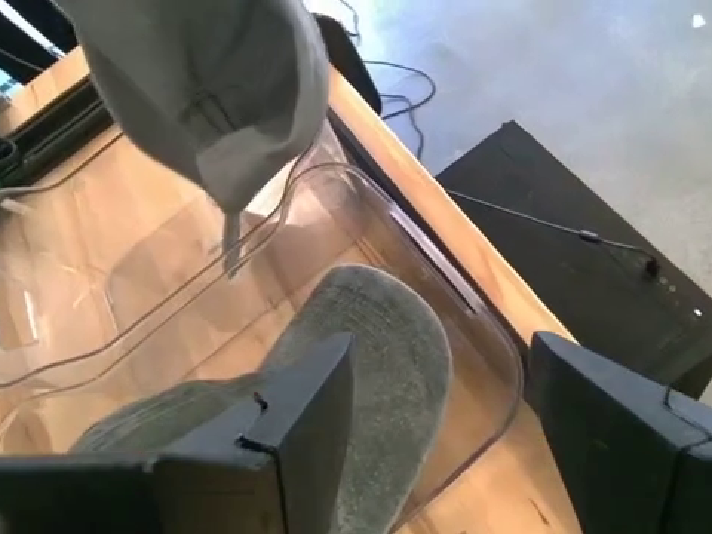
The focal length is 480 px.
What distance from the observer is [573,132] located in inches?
50.62

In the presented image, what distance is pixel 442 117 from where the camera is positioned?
1.487 m

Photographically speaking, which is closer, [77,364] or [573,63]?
[77,364]

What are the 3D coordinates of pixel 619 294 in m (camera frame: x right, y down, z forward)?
(0.347, 0.036, 0.601)

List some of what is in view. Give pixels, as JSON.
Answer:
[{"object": "grey hat", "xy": [353, 356]}, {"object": "held hat", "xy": [211, 80]}]

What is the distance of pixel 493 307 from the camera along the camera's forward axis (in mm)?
302

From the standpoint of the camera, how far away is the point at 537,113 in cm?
135.8

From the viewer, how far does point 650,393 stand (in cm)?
7.0

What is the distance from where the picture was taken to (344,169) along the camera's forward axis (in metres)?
0.395

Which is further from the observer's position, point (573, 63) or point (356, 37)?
point (356, 37)

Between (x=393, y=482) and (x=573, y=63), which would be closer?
(x=393, y=482)

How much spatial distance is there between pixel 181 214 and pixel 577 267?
499 mm

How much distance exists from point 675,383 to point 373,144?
466mm

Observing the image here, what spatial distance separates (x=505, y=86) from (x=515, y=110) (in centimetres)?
10.5

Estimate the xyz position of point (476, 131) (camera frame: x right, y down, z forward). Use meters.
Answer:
(0.365, -0.408, 1.417)

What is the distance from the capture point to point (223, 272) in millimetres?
405

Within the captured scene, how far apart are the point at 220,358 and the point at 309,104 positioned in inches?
8.31

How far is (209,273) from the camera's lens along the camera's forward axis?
1.347 ft
